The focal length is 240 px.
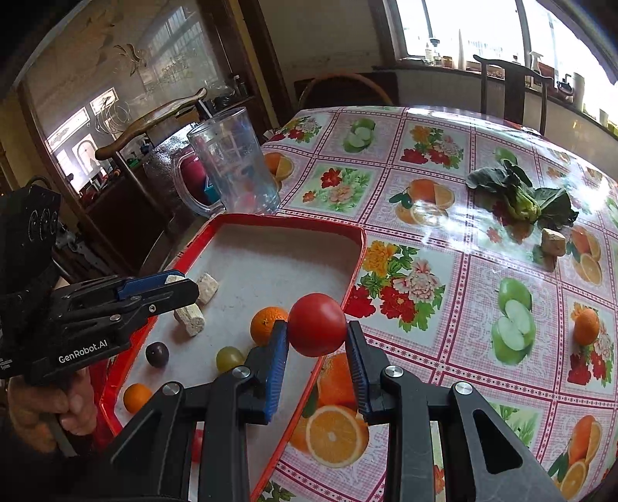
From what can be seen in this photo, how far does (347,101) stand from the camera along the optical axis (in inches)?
53.72

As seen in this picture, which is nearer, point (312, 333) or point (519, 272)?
point (312, 333)

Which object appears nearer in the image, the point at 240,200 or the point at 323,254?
the point at 323,254

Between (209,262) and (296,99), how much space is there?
5.992ft

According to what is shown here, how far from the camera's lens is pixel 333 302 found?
0.119 m

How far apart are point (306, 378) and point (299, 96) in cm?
196.4

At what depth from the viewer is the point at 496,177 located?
0.241 metres

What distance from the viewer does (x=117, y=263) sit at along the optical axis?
91.3cm

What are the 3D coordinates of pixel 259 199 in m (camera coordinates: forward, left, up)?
(0.299, 0.073, 0.087)

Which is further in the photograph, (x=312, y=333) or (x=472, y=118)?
(x=472, y=118)

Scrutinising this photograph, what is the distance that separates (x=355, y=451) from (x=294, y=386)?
0.070 meters

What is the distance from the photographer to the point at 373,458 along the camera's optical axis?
120mm

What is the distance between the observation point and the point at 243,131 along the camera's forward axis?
0.768 ft

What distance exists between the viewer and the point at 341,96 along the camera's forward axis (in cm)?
135.6

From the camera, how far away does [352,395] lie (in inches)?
6.12

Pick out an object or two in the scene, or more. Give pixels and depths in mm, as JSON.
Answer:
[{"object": "green grape", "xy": [229, 358], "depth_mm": 173}, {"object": "tomato", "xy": [317, 323], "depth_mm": 110}, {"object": "dark grape", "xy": [157, 354], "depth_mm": 191}, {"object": "pale chunk", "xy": [190, 319], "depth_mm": 206}, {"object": "small mandarin", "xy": [137, 397], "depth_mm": 152}]

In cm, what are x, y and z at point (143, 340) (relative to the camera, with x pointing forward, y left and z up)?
(21.7, 20.2, -8.9)

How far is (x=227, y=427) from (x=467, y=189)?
0.340 metres
